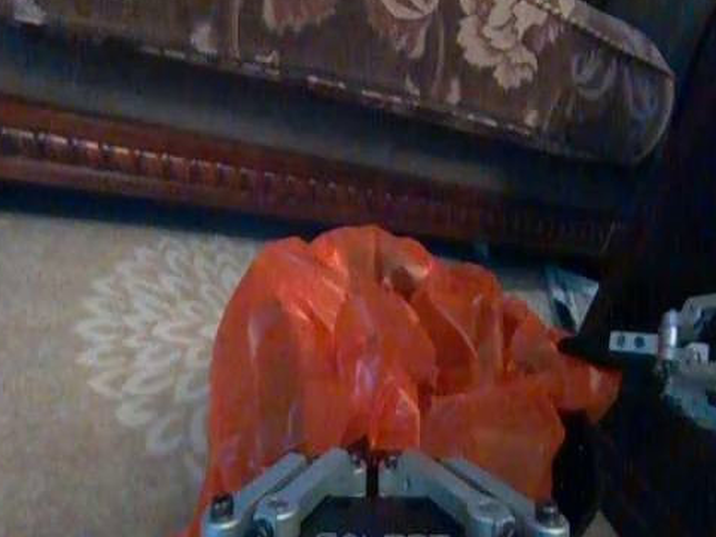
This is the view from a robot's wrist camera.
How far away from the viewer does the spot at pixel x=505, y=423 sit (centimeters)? 26.0 centimeters
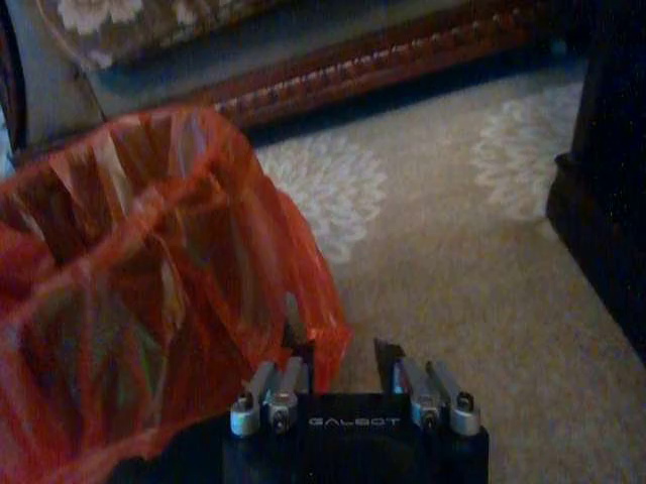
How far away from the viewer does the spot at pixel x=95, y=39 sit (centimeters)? 61.1 centimeters
